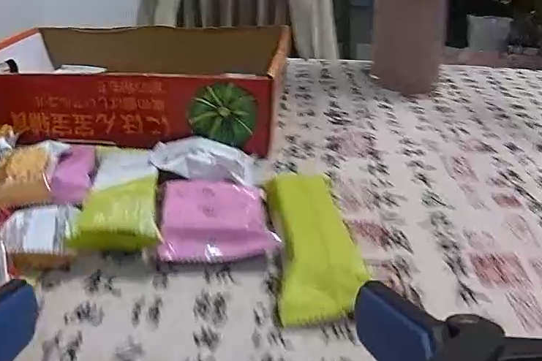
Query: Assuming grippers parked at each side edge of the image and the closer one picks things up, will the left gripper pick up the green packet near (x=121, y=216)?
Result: yes
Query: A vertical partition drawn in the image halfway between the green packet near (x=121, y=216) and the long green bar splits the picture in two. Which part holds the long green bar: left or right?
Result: right
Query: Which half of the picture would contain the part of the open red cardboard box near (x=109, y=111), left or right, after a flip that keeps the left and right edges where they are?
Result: left
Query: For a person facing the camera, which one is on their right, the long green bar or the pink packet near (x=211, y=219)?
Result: the pink packet
